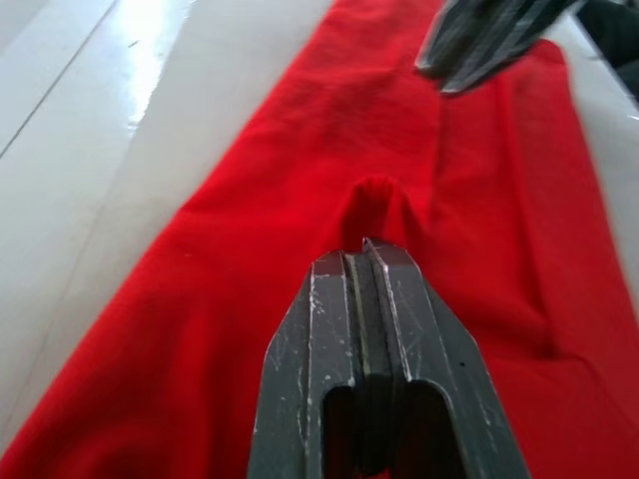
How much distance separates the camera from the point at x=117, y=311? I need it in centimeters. I'd say 9.9 centimeters.
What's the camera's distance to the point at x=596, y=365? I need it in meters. It's about 0.126 meters away.
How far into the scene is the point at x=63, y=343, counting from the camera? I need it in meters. Depth: 0.102 meters.
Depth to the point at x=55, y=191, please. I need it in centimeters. Approximately 13.2 centimeters.
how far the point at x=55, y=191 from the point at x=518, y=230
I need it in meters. roughly 0.176 meters
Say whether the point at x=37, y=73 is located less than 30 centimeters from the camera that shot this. yep
